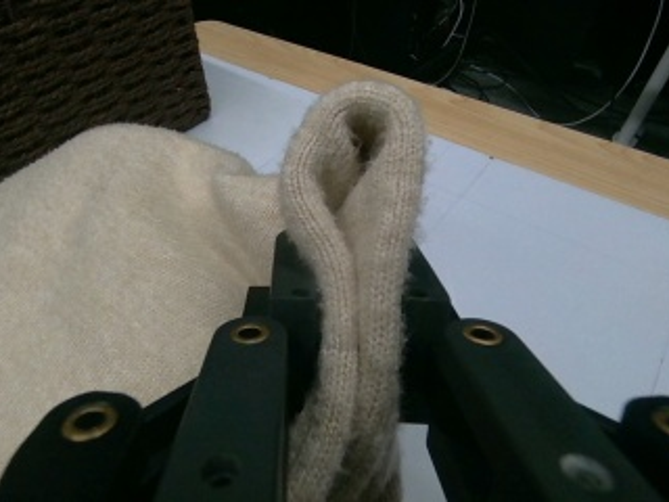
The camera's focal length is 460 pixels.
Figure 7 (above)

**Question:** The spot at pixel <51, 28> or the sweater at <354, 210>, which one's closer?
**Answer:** the sweater at <354, 210>

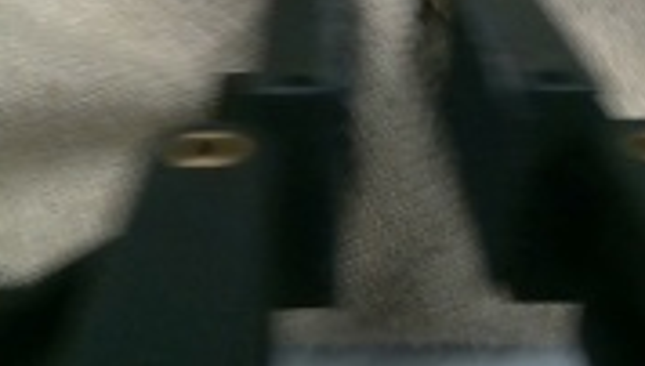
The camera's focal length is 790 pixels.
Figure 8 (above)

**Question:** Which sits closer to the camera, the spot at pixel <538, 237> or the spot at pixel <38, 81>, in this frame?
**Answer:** The spot at pixel <538, 237> is closest.

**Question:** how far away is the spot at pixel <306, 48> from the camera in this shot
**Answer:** Close to 0.096 metres.

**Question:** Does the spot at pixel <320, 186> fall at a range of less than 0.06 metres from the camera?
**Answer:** no

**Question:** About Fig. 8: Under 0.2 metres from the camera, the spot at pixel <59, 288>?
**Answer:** yes

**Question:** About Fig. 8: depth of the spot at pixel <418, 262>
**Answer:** Roughly 0.115 metres from the viewpoint.

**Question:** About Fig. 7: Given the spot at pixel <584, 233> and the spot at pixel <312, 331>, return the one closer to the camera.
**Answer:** The spot at pixel <312, 331> is closest.

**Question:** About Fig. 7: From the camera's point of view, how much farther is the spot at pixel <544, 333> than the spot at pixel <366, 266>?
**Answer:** By about 0.136 metres.

